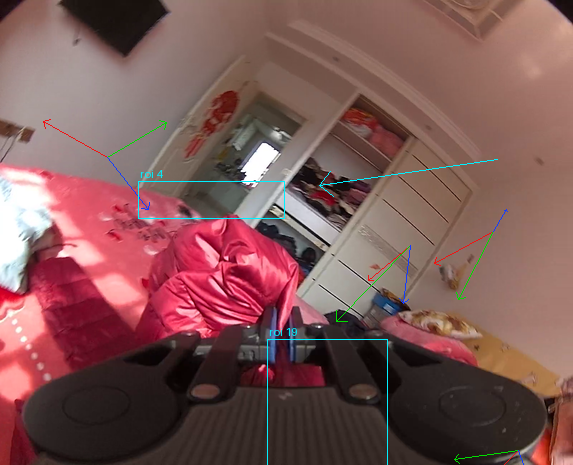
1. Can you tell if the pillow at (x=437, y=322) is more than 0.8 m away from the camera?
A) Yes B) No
A
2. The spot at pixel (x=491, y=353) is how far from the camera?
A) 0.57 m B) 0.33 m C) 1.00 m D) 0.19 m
C
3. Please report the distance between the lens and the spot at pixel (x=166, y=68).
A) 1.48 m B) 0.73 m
A
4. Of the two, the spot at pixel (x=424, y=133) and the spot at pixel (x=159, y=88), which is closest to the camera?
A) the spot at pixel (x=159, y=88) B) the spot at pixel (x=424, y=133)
A
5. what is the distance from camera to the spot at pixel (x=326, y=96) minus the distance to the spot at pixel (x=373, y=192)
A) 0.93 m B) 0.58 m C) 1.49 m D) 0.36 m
D
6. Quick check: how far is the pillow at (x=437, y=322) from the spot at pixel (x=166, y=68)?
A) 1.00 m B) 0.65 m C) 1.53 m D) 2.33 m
D
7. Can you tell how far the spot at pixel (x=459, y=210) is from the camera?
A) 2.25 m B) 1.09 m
A
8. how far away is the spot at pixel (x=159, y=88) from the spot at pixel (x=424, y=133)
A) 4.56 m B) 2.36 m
B
